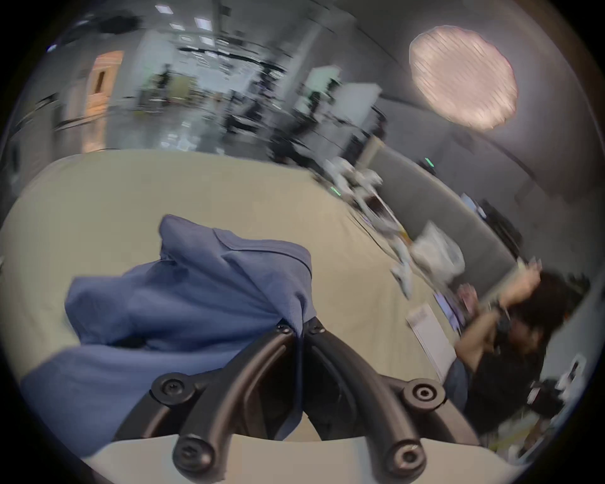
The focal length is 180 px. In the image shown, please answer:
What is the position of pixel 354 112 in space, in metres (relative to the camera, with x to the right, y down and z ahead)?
(0.815, -2.060, 2.251)

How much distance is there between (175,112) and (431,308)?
618.2cm

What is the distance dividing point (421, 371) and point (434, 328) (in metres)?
0.186

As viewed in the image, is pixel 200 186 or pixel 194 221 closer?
pixel 194 221

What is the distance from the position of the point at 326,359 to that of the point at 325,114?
2.717 meters

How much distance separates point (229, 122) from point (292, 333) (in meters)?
3.985

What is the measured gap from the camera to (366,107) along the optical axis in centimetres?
203.2

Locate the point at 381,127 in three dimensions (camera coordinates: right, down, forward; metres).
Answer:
(1.868, -2.763, 3.428)

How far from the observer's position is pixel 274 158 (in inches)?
94.50

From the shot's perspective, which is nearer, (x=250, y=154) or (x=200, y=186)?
(x=200, y=186)

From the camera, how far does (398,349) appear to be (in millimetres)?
318

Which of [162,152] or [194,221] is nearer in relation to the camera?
[194,221]

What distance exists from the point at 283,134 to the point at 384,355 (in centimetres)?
279.1

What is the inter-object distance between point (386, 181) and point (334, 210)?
51.8 centimetres

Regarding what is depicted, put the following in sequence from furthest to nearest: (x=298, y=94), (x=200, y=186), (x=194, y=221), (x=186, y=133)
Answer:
(x=298, y=94)
(x=186, y=133)
(x=200, y=186)
(x=194, y=221)

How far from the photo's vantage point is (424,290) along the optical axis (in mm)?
555

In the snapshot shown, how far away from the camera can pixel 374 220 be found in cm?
74.7

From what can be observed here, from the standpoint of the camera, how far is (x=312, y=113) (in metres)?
2.130

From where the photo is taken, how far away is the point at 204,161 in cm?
60.5

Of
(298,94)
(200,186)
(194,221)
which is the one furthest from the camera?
(298,94)

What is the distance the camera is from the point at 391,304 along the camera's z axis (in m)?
0.424

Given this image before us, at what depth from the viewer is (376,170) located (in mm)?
1025

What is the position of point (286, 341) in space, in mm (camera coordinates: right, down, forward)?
(-8, 51, 83)
